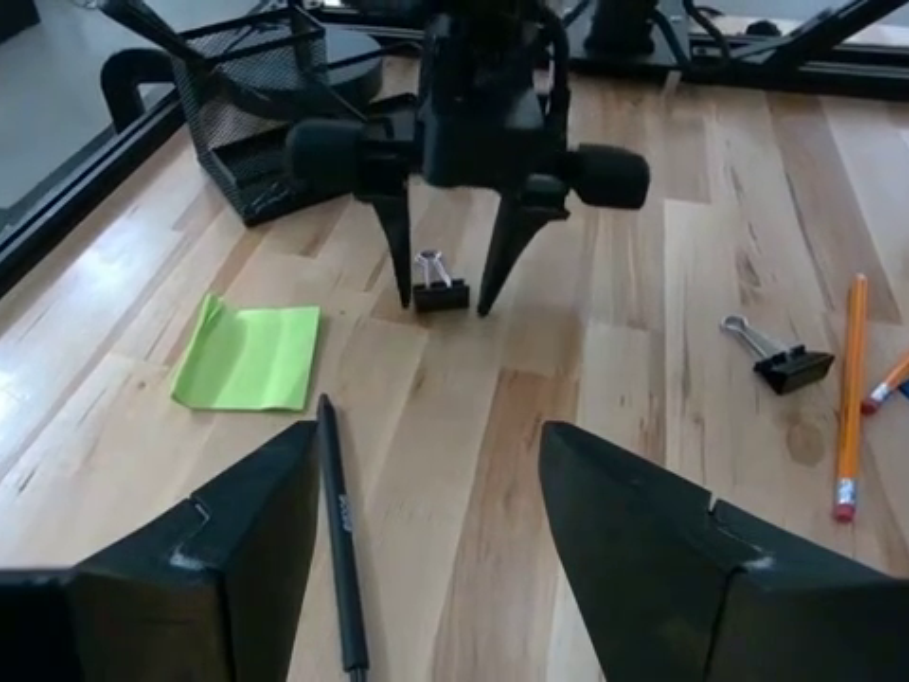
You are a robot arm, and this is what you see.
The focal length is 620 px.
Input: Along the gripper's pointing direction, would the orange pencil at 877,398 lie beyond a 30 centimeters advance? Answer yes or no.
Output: no
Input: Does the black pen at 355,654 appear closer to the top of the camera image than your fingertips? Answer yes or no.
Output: no
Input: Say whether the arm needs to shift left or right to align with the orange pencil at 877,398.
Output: right
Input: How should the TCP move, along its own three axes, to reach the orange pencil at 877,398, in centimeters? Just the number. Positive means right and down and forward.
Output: (24.3, 7.7, 19.0)
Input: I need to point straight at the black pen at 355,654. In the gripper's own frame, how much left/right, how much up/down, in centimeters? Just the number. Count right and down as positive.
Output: (-2.3, 14.1)
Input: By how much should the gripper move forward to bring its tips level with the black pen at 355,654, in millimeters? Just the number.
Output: 88
